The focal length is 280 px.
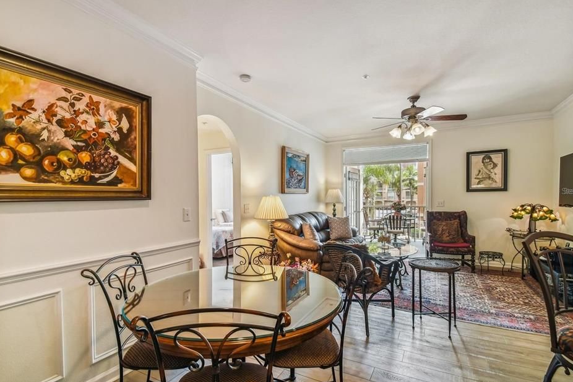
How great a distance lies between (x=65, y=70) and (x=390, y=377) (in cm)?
301

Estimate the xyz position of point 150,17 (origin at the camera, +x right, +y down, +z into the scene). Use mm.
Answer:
(-1023, -1301, 2078)

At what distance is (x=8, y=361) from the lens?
1.50 metres

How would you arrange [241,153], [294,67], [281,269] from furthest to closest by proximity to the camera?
[241,153] > [294,67] > [281,269]

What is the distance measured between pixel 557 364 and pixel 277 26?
2848 mm

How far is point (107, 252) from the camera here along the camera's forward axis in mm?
1973

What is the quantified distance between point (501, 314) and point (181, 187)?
362cm

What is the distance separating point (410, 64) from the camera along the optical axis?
2870mm

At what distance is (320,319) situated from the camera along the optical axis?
1364mm

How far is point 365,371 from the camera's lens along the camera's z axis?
6.89 ft

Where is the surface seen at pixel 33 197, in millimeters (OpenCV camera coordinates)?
(-1460, 36, 1585)

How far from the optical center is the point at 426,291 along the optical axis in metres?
3.82

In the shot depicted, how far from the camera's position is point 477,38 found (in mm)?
2374

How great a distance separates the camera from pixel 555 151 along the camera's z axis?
4625 millimetres

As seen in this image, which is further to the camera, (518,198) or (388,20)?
(518,198)

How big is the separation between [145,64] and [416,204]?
608cm

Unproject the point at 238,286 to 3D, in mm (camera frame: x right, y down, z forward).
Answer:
(-336, 663, 1934)

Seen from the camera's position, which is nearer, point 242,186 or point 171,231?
point 171,231

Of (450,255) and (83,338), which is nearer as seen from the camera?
(83,338)

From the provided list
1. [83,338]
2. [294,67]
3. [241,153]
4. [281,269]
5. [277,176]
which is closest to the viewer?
[83,338]

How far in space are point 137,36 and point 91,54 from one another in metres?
0.42

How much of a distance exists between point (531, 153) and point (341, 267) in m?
4.66

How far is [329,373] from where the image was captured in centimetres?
210
